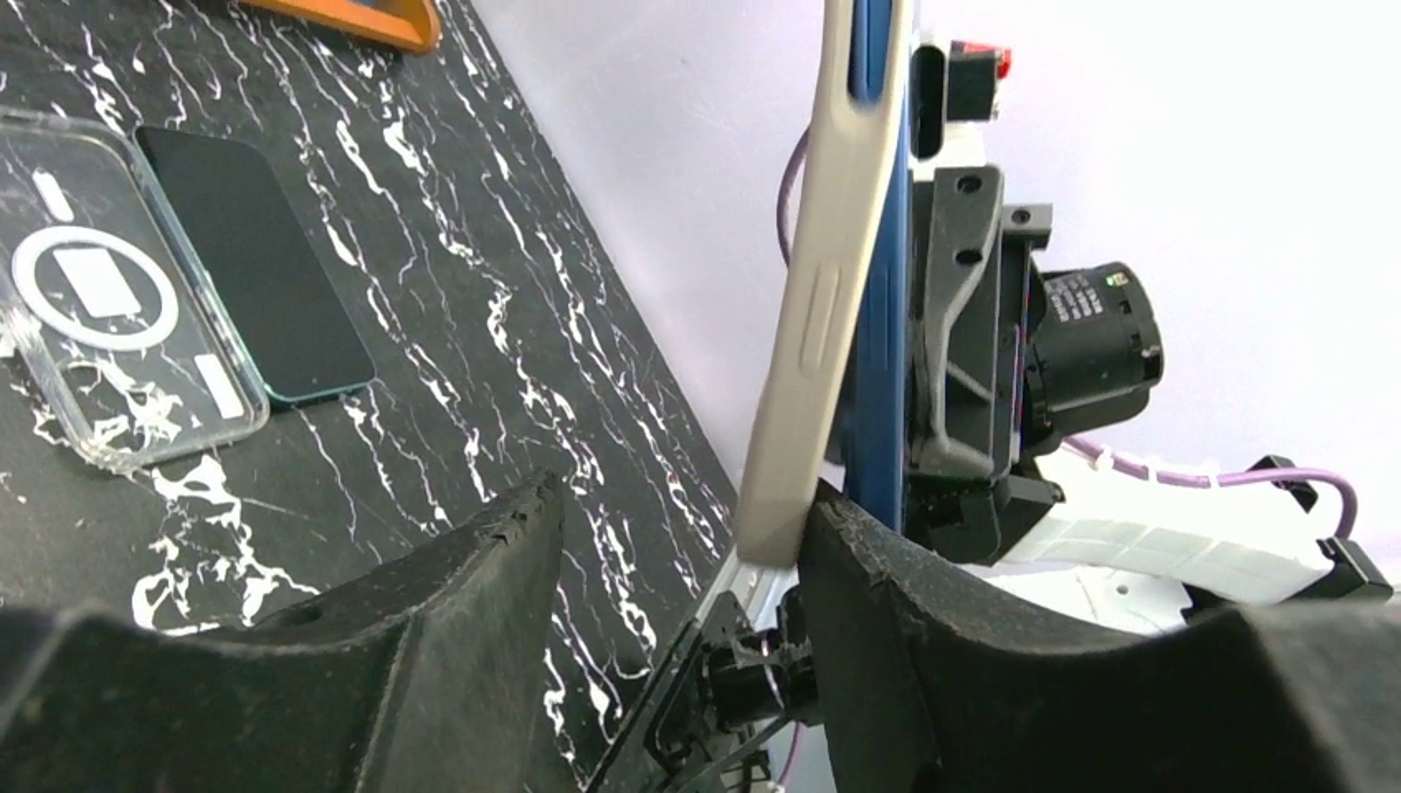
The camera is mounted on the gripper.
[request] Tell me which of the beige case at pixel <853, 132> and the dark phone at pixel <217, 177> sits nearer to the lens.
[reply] The beige case is closer to the camera.
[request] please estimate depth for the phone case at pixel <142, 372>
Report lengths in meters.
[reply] It's roughly 0.29 meters from the lens.
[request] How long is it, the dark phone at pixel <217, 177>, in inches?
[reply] Estimated 6 inches.
